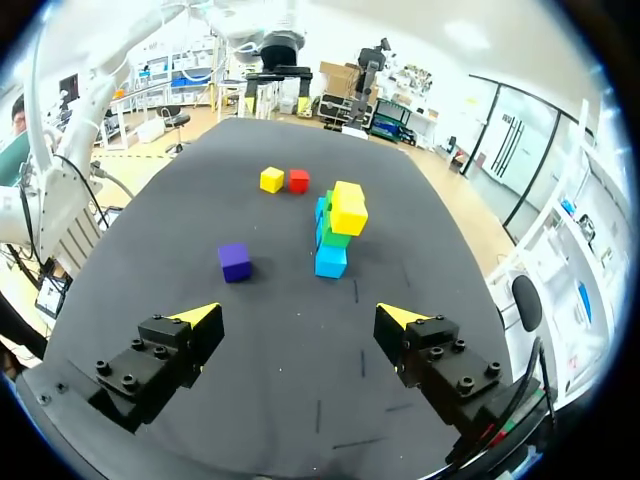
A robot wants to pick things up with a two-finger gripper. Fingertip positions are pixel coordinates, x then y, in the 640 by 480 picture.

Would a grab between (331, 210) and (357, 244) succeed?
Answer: No

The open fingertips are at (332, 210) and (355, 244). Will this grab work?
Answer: No

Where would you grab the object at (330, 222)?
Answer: [[309, 223], [368, 210]]

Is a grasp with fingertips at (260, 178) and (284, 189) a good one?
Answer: Yes

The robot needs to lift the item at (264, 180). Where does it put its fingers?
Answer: [[256, 181], [281, 191]]

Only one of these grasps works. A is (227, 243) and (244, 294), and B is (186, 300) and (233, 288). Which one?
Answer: A

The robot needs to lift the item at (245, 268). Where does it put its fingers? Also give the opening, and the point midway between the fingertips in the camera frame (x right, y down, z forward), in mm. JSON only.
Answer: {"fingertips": [[212, 272], [257, 261]], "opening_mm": 53, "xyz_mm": [-81, 38, 228]}

